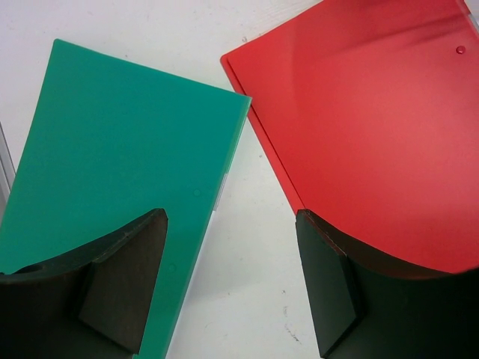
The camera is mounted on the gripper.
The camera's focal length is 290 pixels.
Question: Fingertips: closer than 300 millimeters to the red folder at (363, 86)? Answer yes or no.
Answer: Yes

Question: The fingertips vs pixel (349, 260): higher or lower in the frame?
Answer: Higher.

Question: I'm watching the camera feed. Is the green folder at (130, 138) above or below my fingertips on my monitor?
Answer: Above.

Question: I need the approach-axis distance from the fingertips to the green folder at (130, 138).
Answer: Approximately 6.3 inches.

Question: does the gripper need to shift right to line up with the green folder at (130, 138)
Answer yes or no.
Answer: No

